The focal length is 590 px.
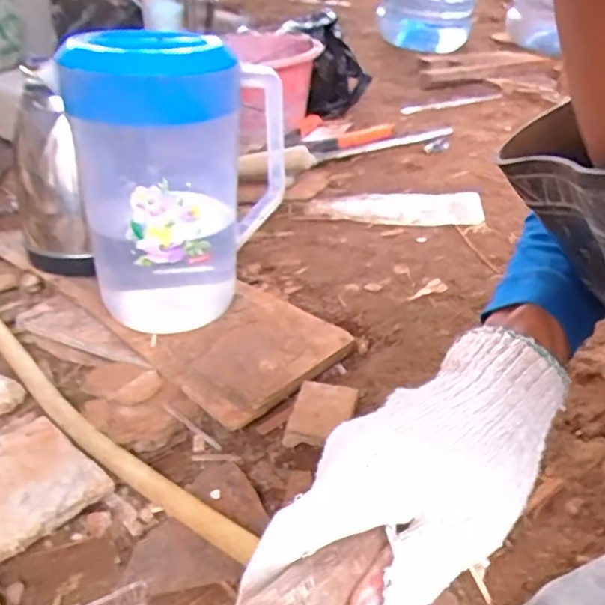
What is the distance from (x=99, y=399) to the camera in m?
0.537

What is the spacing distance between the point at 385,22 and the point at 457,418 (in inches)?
62.35

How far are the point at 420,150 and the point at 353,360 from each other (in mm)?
550

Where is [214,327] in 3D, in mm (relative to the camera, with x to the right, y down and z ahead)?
(-91, 26, 604)

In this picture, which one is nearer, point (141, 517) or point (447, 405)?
point (447, 405)

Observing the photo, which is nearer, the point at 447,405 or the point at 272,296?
the point at 447,405

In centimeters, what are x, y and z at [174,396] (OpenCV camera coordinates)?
(-11.6, 8.5, 52.7)

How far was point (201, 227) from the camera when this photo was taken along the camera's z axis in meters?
0.547

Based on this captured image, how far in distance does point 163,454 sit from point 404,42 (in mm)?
1407

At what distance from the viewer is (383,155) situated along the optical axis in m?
0.990

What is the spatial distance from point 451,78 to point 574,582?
3.719 ft

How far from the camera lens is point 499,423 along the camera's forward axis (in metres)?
0.265

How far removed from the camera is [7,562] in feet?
1.331

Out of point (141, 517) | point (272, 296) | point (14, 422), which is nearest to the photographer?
point (141, 517)

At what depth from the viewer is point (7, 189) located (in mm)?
1013

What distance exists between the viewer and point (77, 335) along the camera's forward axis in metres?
0.605

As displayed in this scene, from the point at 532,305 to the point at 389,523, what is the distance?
13.2 centimetres

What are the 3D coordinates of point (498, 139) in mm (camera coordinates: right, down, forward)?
(339, -282, 1015)

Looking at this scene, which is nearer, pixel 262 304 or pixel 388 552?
pixel 388 552

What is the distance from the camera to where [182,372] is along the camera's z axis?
54.7 cm

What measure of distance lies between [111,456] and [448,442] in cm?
30.7

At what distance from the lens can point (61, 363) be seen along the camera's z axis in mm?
586

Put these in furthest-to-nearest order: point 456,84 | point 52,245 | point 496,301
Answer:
point 456,84
point 52,245
point 496,301
